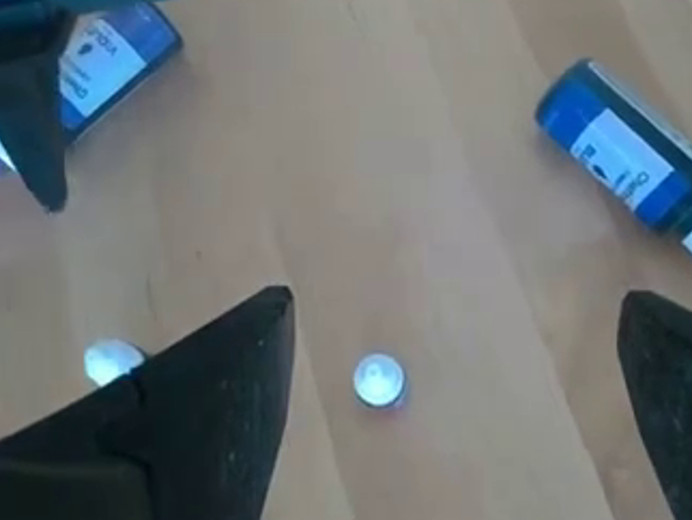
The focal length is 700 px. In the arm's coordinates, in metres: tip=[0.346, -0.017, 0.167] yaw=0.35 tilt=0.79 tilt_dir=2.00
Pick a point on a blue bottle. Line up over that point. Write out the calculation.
Blue bottle: at (650, 172)
Where the gripper would land: (456, 453)
Error right in the image ≈ 0.079 m
Error up in the image ≈ 0.100 m
Image right, in the arm's axes = (cos(yaw), sin(yaw)) = (cos(0.35), sin(0.35)) = (0.939, 0.343)
Image up, in the arm's axes = (-sin(yaw), cos(yaw)) = (-0.343, 0.939)
Move = error right · image right + error up · image up = 0.079 · (0.939, 0.343) + 0.100 · (-0.343, 0.939) = (0.040, 0.121) m
New position = tip + move = (0.346, -0.017) + (0.040, 0.121) = (0.386, 0.104) m
Length of the move = √(0.040² + 0.121²) = 0.127 m
Lined up already (within 0.02 m)? 0.127 ≥ 0.02, so no
